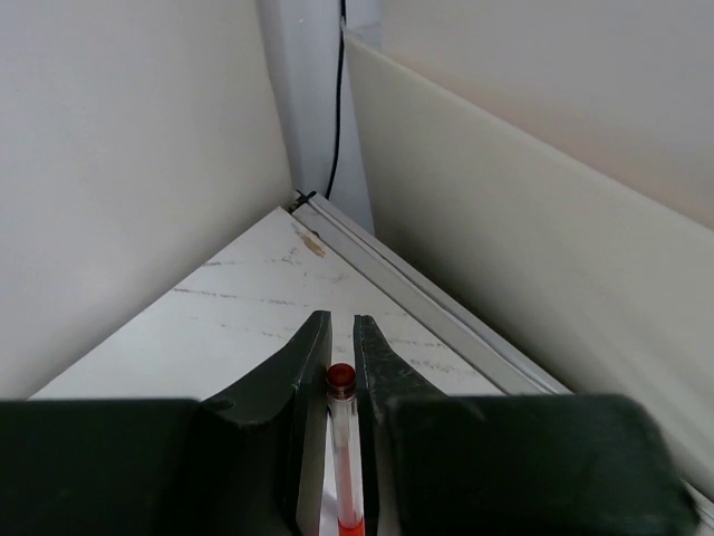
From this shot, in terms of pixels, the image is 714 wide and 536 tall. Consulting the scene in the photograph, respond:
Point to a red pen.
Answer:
[343, 452]

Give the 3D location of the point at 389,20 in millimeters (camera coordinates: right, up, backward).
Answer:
(22, 190, -325)

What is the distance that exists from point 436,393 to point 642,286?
0.814 ft

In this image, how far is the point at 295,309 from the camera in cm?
38.8

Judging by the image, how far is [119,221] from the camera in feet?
1.072

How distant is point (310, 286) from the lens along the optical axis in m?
0.400

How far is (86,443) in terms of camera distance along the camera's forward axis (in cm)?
3.2

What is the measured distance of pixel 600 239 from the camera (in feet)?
0.901

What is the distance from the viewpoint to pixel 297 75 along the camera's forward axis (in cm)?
47.3

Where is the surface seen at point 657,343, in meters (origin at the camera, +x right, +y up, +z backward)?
(0.199, -0.046, -0.288)

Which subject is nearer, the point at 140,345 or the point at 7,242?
the point at 7,242

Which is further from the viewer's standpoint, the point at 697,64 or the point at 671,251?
the point at 671,251

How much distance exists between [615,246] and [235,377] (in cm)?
29.3

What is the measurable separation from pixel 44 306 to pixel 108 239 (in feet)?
0.220

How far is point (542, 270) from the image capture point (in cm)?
33.8

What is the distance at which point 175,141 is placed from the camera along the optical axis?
0.323m

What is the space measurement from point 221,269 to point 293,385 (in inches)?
13.36

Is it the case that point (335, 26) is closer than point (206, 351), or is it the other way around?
point (206, 351)
